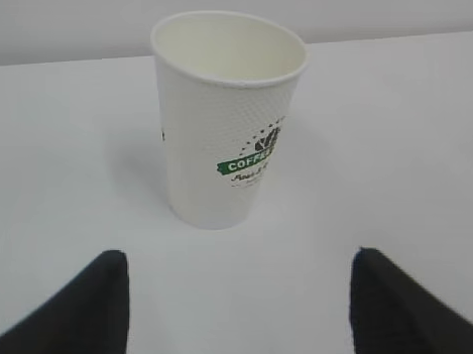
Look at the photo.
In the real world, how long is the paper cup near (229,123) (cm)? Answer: Probably 12.7 centimeters.
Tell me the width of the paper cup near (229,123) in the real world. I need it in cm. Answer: Roughly 7.1 centimeters.
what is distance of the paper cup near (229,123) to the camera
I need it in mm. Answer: About 256 millimeters from the camera.
